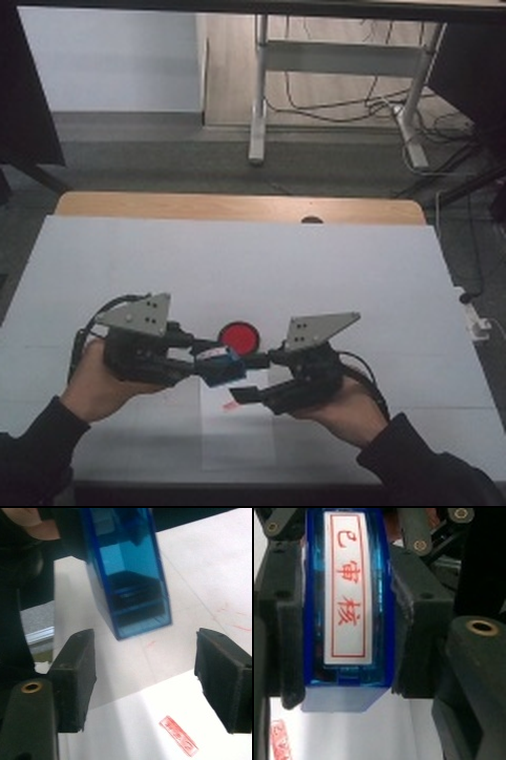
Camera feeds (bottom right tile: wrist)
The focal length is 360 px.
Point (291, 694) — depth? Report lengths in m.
approximately 0.094 m
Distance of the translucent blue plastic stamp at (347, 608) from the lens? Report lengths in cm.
approximately 9.8 cm
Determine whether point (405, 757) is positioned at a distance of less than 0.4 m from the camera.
yes
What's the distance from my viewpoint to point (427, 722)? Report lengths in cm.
approximately 27.5 cm
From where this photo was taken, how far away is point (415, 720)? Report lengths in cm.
approximately 27.3 cm
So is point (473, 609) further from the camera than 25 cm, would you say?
yes
